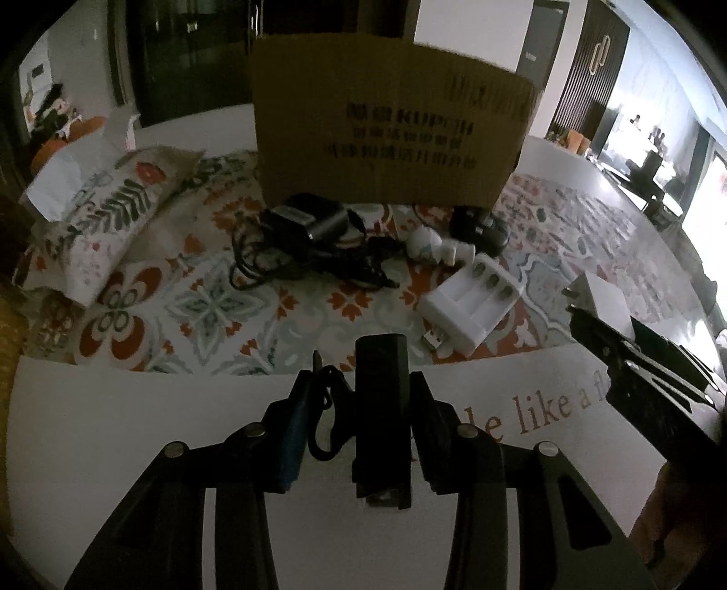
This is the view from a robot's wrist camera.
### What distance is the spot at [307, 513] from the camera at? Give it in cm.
I'd say 11.0 cm.

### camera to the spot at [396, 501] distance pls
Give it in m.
0.081 m, roughly.

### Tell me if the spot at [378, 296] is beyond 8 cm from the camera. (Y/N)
Y

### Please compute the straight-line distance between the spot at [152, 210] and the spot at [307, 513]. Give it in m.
Just about 0.278 m.

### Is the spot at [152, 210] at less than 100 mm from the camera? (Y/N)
N

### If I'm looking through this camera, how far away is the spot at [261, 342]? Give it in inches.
6.3 in.

